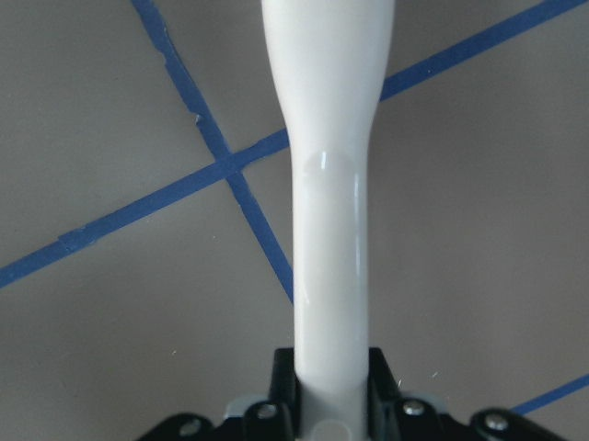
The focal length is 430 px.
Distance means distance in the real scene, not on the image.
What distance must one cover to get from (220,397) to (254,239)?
0.360ft

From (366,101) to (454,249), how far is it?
15.2cm

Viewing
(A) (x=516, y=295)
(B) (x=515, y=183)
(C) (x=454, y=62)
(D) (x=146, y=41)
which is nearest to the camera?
(D) (x=146, y=41)

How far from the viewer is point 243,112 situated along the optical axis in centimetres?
22.2

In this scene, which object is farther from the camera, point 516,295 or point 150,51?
point 516,295

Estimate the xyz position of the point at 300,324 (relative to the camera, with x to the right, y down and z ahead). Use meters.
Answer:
(0.000, 0.035, 0.138)

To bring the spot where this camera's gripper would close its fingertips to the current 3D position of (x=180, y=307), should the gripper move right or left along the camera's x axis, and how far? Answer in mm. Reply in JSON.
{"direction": "left", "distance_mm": 81}

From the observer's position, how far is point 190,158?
226 millimetres

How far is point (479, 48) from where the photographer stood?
22.5 cm

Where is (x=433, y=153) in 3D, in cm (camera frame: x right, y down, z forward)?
(7.5, -3.6, 24.0)

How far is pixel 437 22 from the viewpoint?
21.9 centimetres

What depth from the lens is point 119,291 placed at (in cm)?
24.5

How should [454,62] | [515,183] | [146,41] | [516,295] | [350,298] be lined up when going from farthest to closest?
1. [516,295]
2. [515,183]
3. [454,62]
4. [146,41]
5. [350,298]

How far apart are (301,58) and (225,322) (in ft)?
0.570

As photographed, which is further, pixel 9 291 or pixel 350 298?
pixel 9 291

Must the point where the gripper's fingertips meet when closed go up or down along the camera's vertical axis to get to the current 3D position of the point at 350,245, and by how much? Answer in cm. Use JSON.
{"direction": "up", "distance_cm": 5.1}

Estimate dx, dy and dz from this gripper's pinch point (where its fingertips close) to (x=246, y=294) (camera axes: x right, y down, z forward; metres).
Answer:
(-0.043, -0.014, 0.094)

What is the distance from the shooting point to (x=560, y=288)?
27.5cm

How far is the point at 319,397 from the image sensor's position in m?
0.133

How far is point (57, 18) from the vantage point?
0.655 ft

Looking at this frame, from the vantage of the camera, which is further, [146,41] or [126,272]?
[126,272]

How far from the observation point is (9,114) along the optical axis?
0.692ft

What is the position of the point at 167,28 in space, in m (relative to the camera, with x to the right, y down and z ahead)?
(-0.064, -0.092, 0.206)

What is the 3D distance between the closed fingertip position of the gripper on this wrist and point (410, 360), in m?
0.139

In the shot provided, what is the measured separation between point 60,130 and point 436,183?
0.204 metres

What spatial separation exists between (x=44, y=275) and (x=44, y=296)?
13 millimetres

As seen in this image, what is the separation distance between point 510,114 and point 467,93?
0.029m
